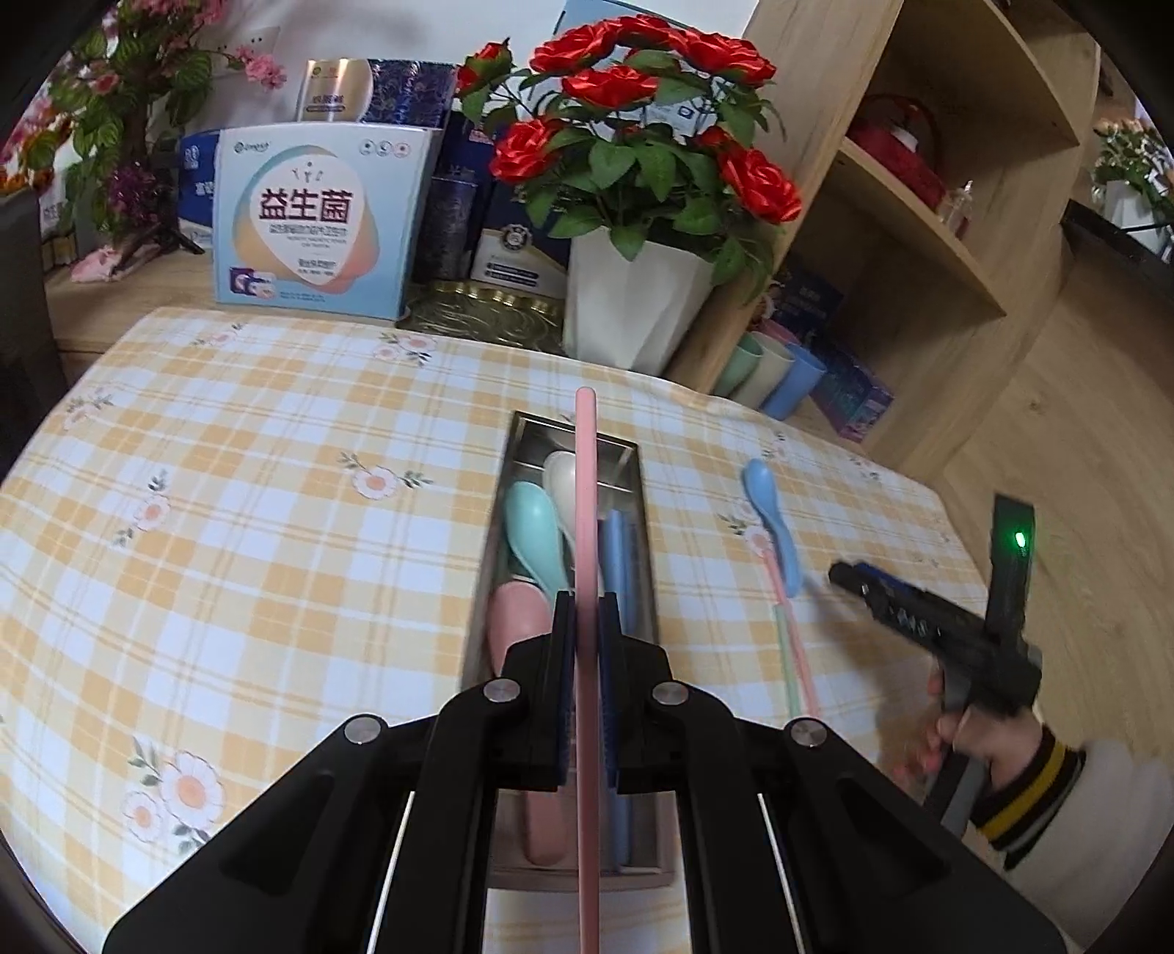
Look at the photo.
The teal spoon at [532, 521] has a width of thirty-three millimetres.
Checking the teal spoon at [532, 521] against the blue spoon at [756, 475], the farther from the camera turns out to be the blue spoon.
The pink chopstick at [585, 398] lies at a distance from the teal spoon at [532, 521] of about one hundred thirty-five millimetres.
